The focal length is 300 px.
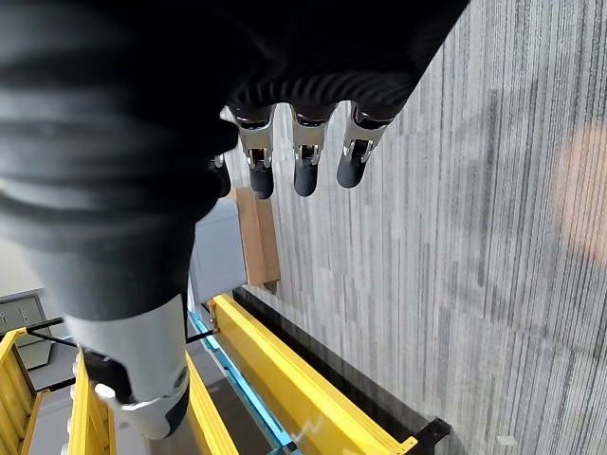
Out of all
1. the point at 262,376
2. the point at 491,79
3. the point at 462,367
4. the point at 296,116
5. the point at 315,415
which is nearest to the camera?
the point at 296,116

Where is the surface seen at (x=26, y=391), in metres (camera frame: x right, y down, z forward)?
(-1.128, 0.644, 1.275)

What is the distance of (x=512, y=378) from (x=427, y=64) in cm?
68.4

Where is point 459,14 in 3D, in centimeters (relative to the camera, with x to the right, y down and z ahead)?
(3.8, -5.0, 6.6)

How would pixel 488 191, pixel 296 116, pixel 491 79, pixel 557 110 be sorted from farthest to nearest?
pixel 488 191
pixel 491 79
pixel 557 110
pixel 296 116

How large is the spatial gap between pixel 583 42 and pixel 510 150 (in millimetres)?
151

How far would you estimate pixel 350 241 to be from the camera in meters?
0.832

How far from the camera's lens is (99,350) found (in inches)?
2.56

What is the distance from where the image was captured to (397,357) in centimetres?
80.2

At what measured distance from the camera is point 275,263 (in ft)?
4.056

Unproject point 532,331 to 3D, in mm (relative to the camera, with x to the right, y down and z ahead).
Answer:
(415, 152, 511)

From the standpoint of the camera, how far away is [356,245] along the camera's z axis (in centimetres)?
81.7

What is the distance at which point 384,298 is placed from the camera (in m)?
0.782

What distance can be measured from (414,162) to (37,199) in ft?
2.137

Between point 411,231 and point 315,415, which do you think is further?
point 315,415

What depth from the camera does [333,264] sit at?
0.927 m

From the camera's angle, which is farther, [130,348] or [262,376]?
[262,376]

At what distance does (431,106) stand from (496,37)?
0.131 metres

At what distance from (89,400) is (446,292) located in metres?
1.138

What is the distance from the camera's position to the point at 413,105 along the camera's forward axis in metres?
0.576

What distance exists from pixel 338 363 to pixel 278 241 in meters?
0.500

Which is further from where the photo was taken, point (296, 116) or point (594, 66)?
point (594, 66)

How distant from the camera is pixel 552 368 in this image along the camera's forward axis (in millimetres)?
498
